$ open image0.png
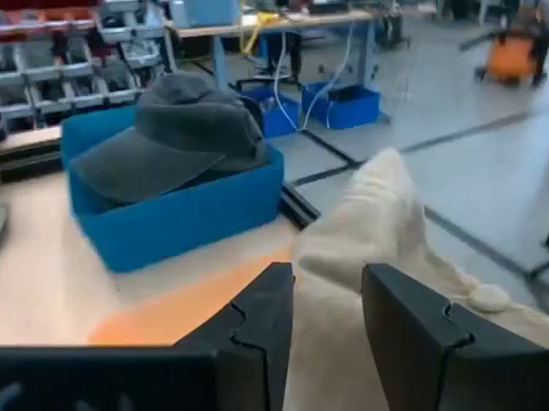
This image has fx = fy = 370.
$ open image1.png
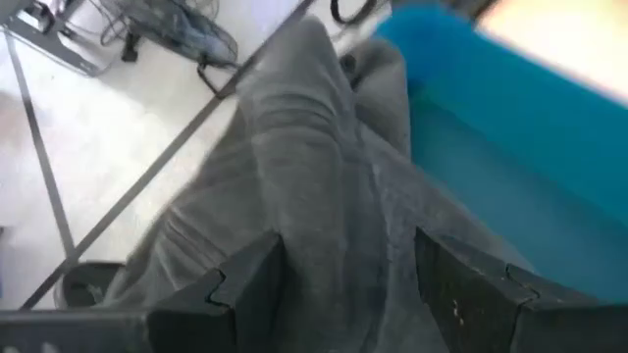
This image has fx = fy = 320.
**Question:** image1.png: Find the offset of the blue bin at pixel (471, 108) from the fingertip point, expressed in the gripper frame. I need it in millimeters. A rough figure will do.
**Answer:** Along the gripper's own axes, the blue bin at pixel (471, 108) is offset from the fingertips by 76 mm right, 33 mm up and 83 mm forward.

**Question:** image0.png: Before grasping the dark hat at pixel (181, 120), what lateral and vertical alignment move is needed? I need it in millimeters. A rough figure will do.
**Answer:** In the wrist camera view, aligning the jaws with the dark hat at pixel (181, 120) takes a move of 120 mm left and 8 mm up.

